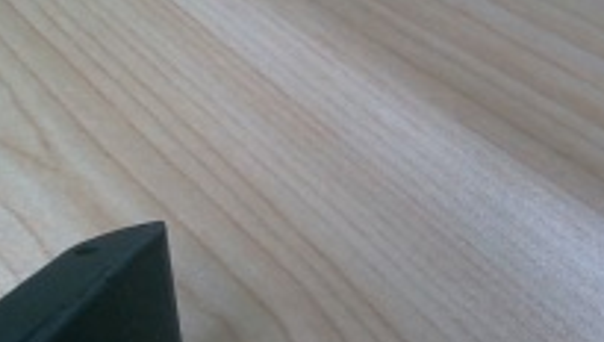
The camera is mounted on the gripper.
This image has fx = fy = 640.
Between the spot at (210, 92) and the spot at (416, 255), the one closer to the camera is the spot at (416, 255).
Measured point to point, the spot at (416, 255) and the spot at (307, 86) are 0.04 m apart.
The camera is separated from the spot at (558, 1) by 0.14 m.
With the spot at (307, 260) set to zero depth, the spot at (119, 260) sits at -0.04 m.
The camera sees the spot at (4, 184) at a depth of 0.14 m.
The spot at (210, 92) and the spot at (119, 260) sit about 0.07 m from each other.
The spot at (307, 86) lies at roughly 0.14 m from the camera.
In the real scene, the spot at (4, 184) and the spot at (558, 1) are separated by 0.12 m, point to point.
